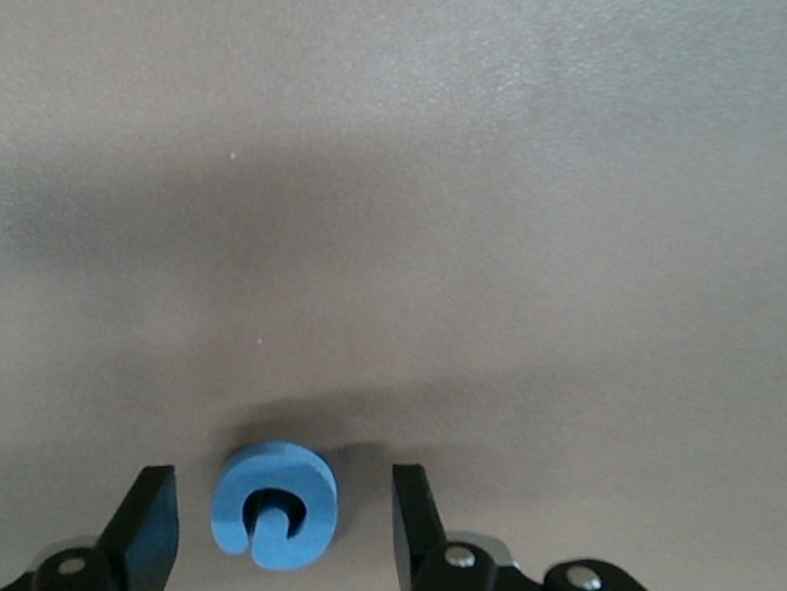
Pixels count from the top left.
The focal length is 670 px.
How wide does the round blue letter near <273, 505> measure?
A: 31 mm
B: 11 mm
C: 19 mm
A: 31 mm
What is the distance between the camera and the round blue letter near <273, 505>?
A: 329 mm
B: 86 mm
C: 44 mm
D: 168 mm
D: 168 mm
